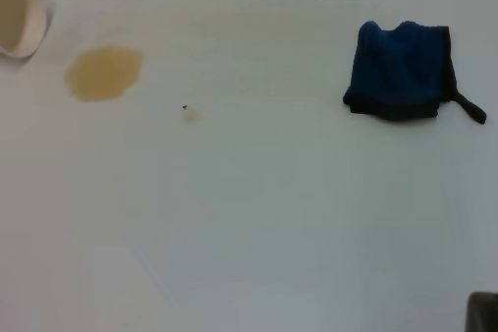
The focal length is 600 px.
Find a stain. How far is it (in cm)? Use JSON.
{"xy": [103, 72], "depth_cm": 62.7}
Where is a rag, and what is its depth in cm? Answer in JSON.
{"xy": [401, 71], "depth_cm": 59.7}
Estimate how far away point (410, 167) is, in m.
0.55
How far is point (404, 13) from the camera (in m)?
0.67
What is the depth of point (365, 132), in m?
0.58
